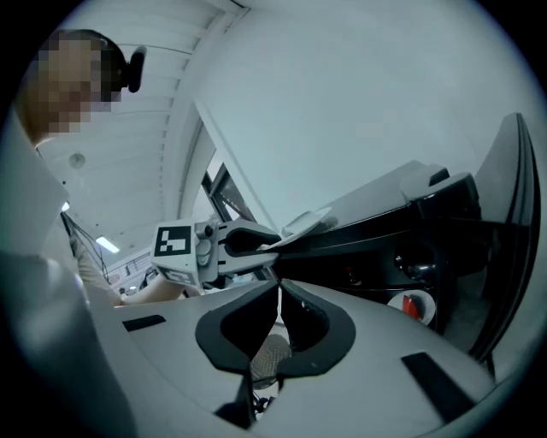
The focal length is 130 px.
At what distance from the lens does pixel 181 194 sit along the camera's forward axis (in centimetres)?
192.5

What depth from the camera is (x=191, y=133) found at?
111.8 cm

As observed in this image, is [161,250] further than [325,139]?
No

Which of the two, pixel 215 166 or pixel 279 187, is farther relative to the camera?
pixel 215 166

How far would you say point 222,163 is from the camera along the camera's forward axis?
1.15 meters

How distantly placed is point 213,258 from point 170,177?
2156 millimetres

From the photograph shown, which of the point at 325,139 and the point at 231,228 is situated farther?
the point at 325,139

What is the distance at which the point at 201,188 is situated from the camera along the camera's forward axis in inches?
59.22

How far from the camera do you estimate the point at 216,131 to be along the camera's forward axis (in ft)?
2.44

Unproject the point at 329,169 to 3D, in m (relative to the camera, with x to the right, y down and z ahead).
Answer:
(0.202, -0.200, 0.492)

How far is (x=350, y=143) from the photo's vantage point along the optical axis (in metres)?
0.41

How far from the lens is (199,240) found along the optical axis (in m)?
0.18

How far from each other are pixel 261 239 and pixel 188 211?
237.3cm

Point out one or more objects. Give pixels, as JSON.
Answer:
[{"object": "small dish", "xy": [428, 304]}]

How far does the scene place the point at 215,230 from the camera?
0.667 ft

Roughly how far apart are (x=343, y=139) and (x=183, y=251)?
1.885 ft

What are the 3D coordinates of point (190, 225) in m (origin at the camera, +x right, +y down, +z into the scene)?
(-0.137, 0.010, 0.174)

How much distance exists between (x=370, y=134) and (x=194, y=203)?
6.936ft
